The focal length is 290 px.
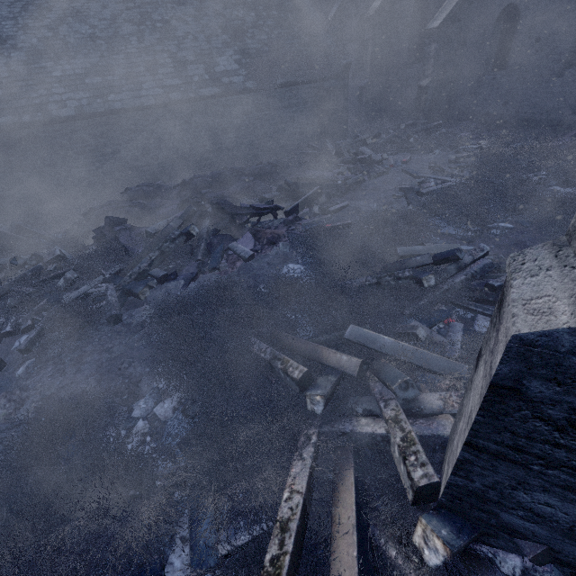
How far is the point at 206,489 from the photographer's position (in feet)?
8.56

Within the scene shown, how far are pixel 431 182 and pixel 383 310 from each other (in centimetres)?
589

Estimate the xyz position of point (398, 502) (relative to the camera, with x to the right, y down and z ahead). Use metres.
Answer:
(0.92, 1.79, 2.41)

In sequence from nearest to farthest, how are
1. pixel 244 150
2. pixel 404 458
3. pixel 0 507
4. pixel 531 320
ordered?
pixel 531 320
pixel 404 458
pixel 0 507
pixel 244 150

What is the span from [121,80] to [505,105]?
14846 millimetres

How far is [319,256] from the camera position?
5285 mm

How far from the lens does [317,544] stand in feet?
7.20

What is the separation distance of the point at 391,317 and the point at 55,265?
22.0 feet

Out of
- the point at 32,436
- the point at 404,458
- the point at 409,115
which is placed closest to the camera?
the point at 404,458

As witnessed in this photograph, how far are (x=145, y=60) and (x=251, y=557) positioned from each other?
1478 centimetres

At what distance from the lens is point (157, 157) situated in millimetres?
11680

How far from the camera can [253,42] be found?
12.2 metres

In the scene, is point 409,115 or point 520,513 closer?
point 520,513

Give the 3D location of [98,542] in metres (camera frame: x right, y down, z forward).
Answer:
(-1.61, 2.17, 2.45)

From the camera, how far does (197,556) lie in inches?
90.6

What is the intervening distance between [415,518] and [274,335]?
2321mm

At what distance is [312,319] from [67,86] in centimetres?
1253

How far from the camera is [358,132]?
47.9 ft

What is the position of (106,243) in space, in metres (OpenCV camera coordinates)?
(-4.31, -1.06, 6.85)

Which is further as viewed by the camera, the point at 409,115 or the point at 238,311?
the point at 409,115

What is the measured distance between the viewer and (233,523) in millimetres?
2359

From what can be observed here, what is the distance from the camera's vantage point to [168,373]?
3.85 m

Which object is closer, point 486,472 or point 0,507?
point 486,472
